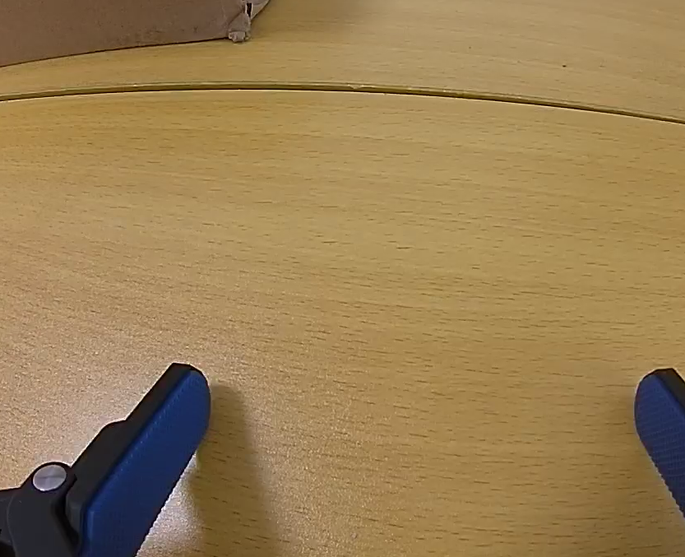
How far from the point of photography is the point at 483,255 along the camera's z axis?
134mm

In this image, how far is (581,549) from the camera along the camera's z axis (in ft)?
0.305

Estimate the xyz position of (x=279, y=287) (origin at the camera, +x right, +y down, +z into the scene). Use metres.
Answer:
(-0.017, 0.003, 0.137)

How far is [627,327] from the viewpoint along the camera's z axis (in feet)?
0.384

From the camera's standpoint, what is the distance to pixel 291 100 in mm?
176

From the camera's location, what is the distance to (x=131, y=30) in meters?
0.202

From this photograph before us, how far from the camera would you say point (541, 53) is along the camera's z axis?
0.176 meters

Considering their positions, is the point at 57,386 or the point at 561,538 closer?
the point at 561,538

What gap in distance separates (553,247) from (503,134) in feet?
0.150

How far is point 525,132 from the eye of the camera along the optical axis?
6.09 inches

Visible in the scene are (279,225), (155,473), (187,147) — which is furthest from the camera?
(187,147)

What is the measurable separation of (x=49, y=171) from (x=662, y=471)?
220mm

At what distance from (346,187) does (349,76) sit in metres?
0.055

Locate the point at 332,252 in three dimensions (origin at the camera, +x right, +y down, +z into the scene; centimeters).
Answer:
(-0.3, -0.7, 14.1)

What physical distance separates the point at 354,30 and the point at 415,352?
143 millimetres

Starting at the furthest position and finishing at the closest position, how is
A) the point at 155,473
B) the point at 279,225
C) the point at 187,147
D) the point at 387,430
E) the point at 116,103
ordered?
the point at 116,103 → the point at 187,147 → the point at 279,225 → the point at 387,430 → the point at 155,473

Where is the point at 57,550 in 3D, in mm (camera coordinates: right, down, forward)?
(-41, 39, 56)

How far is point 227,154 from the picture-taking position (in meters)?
0.165

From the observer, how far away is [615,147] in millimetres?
147

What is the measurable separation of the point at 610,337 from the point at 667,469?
0.043m

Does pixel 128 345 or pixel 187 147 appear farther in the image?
pixel 187 147

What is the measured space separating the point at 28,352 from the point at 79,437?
3.6cm

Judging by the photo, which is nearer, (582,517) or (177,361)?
(582,517)
